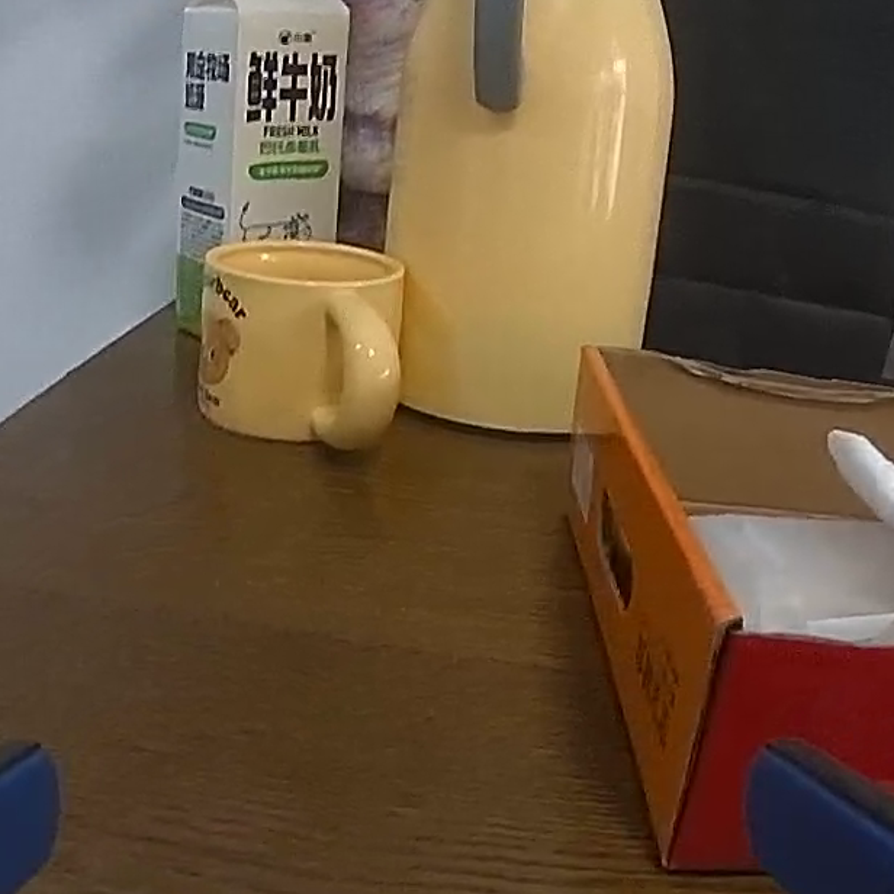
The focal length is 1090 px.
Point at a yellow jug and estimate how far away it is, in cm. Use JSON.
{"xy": [537, 71], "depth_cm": 46.5}
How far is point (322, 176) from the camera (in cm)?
60.1
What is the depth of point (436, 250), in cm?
51.1
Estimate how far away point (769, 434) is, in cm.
44.0
